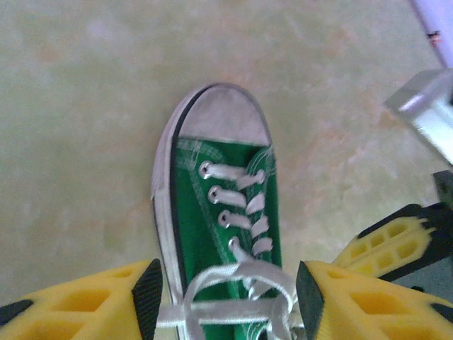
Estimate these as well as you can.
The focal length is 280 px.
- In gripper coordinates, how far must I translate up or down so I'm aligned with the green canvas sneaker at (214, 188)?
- It's 2.5 centimeters down.
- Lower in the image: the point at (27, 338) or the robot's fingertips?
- The point at (27, 338) is lower in the image.
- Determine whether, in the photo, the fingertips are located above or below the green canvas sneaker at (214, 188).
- The fingertips appear below the green canvas sneaker at (214, 188) in the photo.
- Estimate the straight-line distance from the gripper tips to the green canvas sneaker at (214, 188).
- Distance is 8.6 centimeters.
